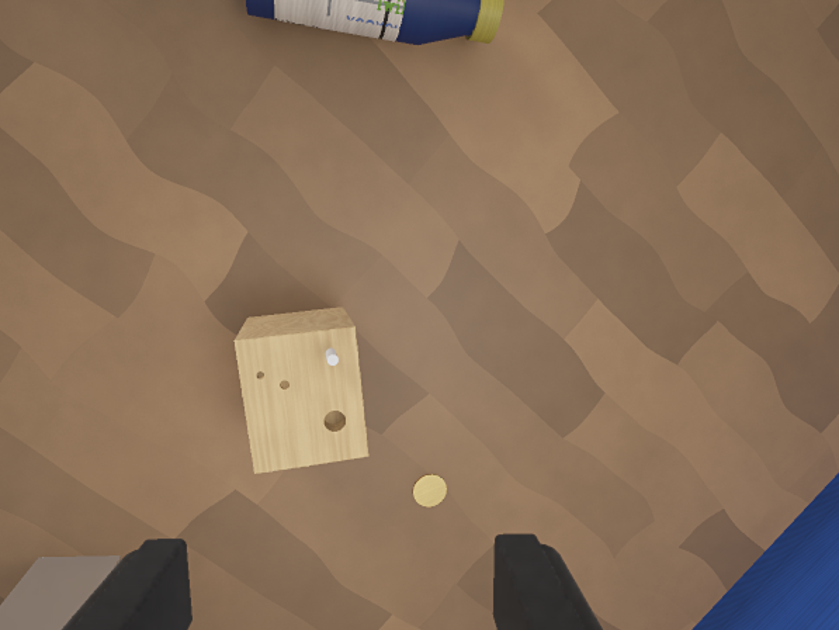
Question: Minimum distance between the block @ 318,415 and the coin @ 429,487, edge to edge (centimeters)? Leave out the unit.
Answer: 7.1

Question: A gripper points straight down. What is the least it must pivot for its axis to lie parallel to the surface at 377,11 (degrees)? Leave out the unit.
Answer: 44

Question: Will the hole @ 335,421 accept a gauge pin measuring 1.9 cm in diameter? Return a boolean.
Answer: False

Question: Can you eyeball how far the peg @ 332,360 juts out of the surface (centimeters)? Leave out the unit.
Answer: 1.5

